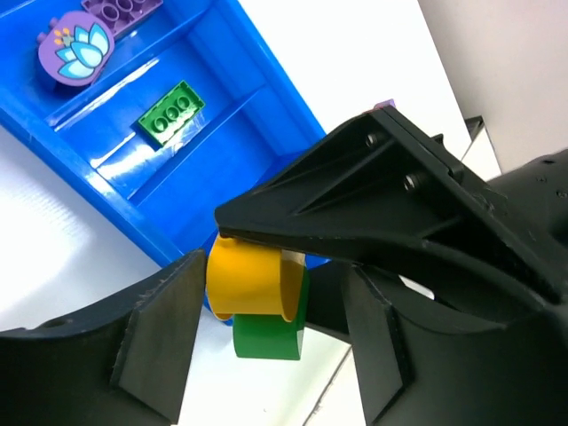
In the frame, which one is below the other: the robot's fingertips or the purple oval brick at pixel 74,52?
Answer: the robot's fingertips
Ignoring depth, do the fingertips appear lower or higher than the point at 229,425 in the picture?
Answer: higher
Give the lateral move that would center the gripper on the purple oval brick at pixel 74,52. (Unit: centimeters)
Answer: 15.4cm to the left
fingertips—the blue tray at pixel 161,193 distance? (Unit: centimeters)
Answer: 21.7cm
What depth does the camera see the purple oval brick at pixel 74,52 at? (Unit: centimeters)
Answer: 26.2cm
